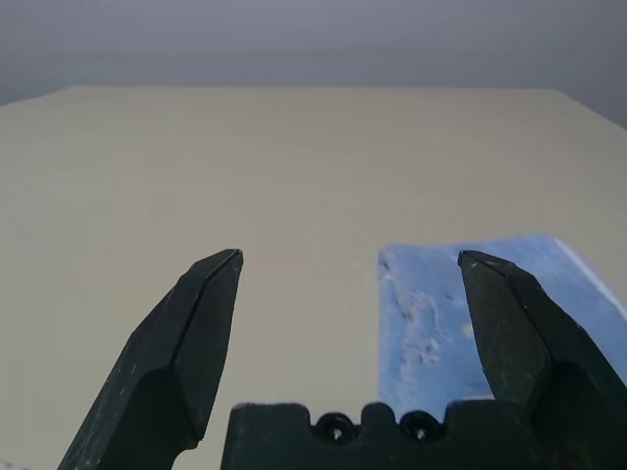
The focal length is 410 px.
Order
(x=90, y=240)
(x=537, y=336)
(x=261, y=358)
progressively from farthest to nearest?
(x=90, y=240) → (x=261, y=358) → (x=537, y=336)

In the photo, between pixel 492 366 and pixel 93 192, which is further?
pixel 93 192

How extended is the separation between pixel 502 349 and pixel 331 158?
0.446m

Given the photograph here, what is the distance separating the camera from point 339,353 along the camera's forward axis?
9.21 inches

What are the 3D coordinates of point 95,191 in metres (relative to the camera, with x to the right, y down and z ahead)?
(-0.246, -0.049, 0.455)

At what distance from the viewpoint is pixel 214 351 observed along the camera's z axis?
3.89 inches

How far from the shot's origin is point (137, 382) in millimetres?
71

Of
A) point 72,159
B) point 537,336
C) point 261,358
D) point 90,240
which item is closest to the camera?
point 537,336

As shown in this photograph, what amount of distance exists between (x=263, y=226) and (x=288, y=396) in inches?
7.32

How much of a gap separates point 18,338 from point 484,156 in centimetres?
50.3

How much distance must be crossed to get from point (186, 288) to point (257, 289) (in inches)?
7.67

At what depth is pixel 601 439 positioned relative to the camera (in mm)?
70

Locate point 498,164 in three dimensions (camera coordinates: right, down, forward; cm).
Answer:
(21.9, -8.3, 48.5)

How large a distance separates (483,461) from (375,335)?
0.625 feet

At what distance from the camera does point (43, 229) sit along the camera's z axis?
0.378 meters

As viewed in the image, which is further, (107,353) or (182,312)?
(107,353)

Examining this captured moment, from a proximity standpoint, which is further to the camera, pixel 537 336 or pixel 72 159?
pixel 72 159

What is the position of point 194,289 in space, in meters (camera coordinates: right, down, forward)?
(-0.027, 0.013, 0.094)

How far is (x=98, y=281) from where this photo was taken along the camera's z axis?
0.302m

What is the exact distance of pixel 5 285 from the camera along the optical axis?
0.984 ft

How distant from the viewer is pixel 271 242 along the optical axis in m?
0.344

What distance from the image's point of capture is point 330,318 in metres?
0.260

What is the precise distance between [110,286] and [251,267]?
0.339 ft
